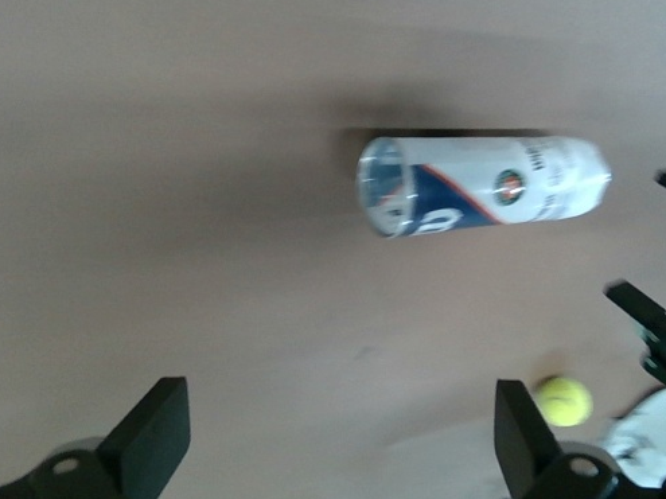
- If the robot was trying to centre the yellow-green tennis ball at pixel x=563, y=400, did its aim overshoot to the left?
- Yes
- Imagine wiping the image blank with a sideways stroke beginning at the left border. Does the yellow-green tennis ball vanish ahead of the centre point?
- No
